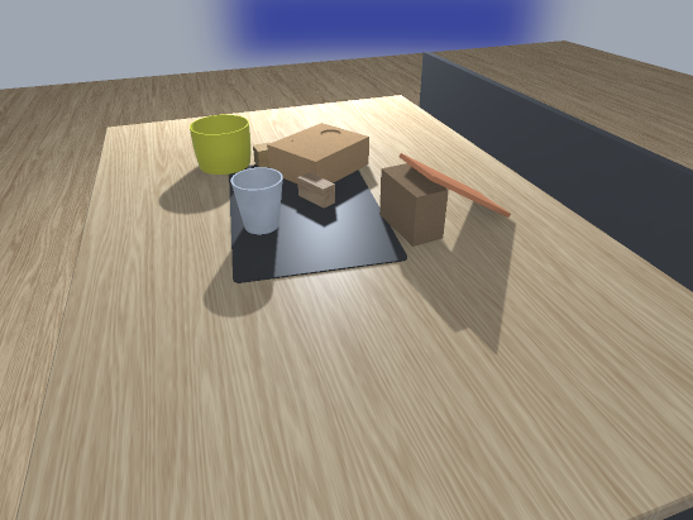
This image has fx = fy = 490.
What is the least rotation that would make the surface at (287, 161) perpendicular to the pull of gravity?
~90°

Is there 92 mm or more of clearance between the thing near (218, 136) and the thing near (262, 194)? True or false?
True

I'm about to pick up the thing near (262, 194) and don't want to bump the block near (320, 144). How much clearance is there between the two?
~116 mm

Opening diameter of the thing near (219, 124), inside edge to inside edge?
~120 mm

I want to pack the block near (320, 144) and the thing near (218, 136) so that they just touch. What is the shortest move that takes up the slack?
~54 mm

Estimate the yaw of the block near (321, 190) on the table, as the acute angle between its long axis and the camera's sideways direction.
~44°

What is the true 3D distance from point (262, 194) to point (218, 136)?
~272 mm

